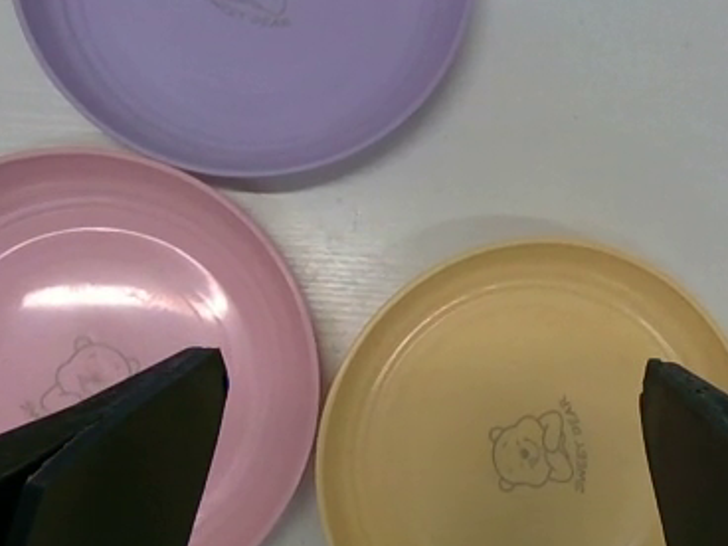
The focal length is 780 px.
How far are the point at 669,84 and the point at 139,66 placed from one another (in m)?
0.25

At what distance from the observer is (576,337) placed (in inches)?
14.00

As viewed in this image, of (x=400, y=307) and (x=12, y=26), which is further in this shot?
(x=12, y=26)

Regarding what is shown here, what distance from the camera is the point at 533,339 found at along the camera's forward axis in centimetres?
35.5

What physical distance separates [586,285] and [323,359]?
0.416 ft

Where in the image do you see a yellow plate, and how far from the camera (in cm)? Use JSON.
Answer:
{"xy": [529, 457], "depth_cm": 35.1}

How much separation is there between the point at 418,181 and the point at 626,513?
0.18 m

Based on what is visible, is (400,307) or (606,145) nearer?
(400,307)

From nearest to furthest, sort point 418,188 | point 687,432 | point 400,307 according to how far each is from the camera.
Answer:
1. point 687,432
2. point 400,307
3. point 418,188

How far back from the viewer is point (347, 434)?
35.0 centimetres

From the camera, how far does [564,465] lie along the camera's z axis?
35.1cm

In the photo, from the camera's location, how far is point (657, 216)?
363 mm

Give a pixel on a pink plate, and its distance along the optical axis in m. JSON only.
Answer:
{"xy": [44, 339], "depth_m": 0.351}

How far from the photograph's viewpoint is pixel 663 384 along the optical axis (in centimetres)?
12.7

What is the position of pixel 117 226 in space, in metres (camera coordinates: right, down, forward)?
(-0.106, -0.020, 0.352)

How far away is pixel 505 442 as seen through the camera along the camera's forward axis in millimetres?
352

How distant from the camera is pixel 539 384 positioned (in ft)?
1.16

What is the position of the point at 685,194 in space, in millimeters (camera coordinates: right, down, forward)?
(157, -38, 364)

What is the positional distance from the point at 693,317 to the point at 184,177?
23.9cm
